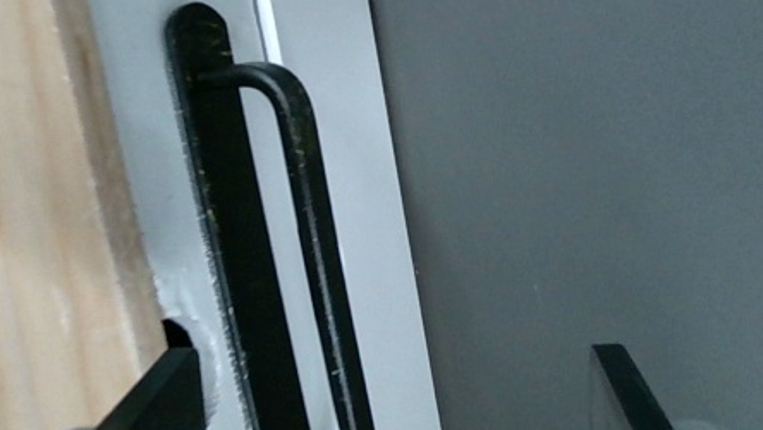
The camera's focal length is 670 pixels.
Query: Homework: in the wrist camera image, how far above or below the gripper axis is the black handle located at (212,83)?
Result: Up 0.075 m
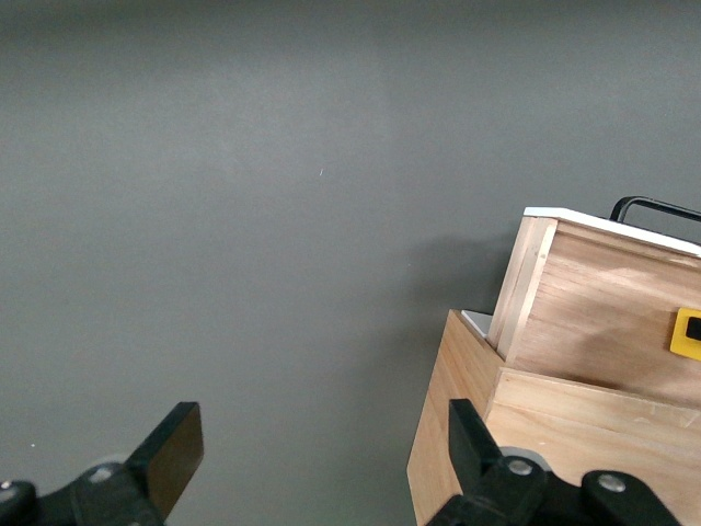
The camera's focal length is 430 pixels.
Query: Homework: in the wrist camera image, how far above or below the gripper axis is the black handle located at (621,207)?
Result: Up 0.099 m
